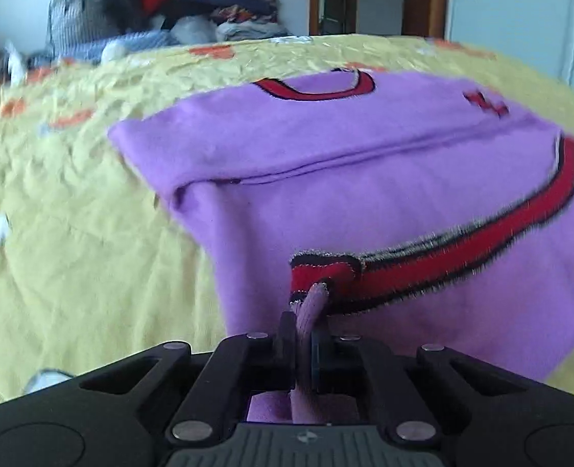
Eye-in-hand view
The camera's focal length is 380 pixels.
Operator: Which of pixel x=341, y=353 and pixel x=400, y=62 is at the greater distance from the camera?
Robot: pixel x=400, y=62
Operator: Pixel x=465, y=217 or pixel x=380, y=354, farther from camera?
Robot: pixel x=465, y=217
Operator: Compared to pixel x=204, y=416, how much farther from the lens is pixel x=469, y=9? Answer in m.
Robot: 1.186 m
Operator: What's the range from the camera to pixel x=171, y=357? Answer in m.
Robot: 0.088 m
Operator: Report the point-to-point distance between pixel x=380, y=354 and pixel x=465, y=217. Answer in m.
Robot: 0.182 m
